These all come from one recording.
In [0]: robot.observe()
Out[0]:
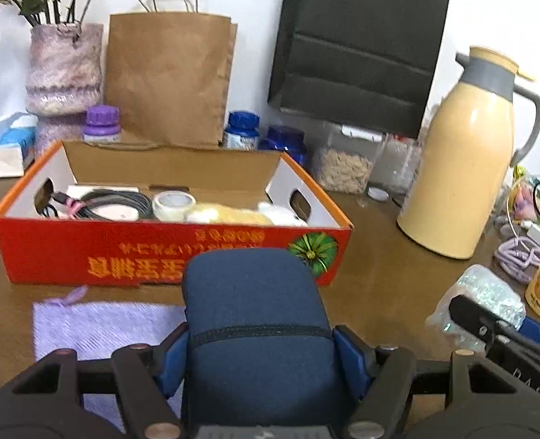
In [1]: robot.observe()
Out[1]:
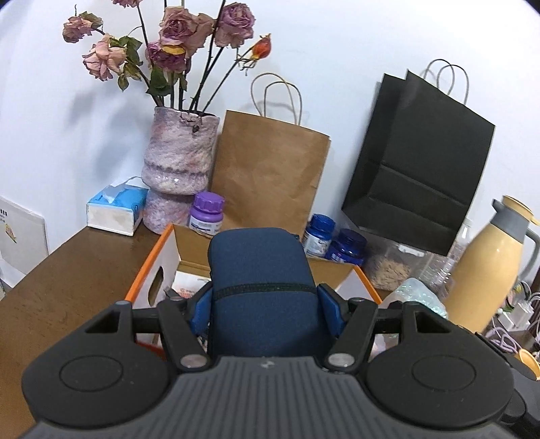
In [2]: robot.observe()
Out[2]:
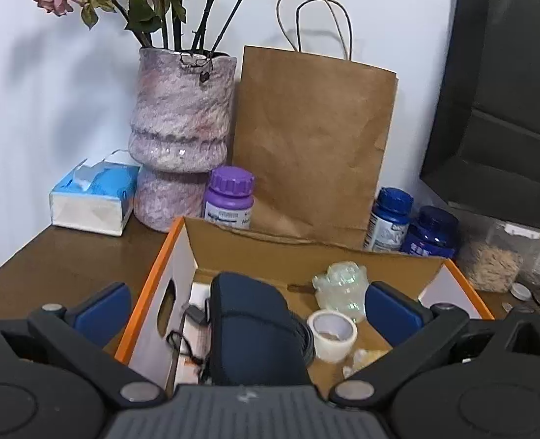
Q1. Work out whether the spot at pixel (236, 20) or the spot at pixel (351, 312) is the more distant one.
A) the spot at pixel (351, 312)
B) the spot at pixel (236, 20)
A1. B

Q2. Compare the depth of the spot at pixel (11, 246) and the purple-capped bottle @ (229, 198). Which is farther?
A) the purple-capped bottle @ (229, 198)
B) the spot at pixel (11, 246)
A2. B

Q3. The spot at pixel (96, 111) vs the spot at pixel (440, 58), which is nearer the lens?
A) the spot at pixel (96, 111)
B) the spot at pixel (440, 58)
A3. B

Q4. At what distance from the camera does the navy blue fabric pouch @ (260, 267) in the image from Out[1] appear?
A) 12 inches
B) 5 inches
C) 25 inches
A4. B

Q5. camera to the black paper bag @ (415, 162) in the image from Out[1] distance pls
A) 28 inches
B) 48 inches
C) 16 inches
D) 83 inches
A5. C

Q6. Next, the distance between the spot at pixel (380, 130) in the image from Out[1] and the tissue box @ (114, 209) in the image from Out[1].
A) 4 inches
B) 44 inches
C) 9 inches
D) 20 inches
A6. D

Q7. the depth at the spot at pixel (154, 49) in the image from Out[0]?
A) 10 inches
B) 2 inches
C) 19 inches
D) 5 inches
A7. C

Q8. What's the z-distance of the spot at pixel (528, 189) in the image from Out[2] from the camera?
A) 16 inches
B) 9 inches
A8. A

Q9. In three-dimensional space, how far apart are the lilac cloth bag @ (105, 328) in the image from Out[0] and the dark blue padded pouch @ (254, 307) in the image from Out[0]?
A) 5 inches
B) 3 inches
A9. A

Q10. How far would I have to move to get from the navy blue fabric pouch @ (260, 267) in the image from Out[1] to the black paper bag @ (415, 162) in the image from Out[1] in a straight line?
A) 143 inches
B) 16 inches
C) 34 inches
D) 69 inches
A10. B

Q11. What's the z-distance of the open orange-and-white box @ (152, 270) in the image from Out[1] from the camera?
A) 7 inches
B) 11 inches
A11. B

